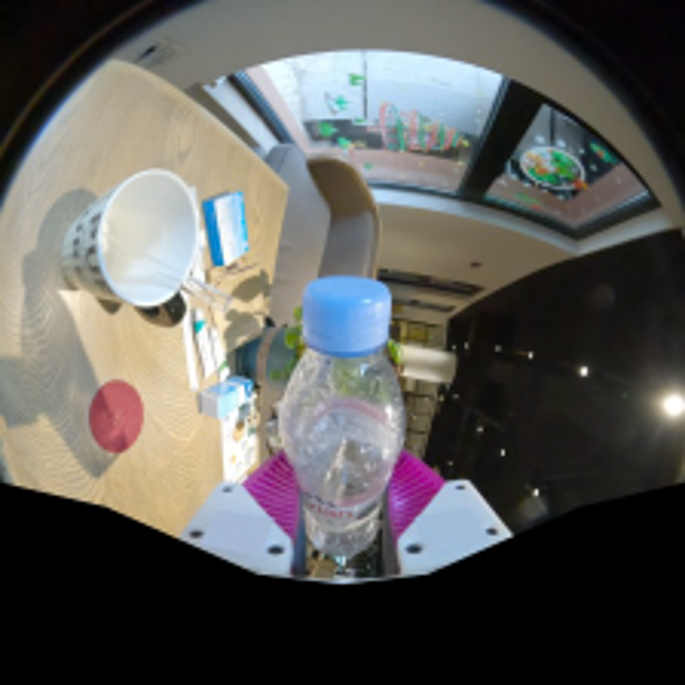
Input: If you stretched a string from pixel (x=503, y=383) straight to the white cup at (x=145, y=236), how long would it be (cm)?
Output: 420.4 cm
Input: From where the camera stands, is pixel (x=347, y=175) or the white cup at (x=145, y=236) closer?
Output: the white cup at (x=145, y=236)
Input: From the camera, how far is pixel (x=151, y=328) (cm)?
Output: 26.2 cm
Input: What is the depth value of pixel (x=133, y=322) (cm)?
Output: 23.1 cm
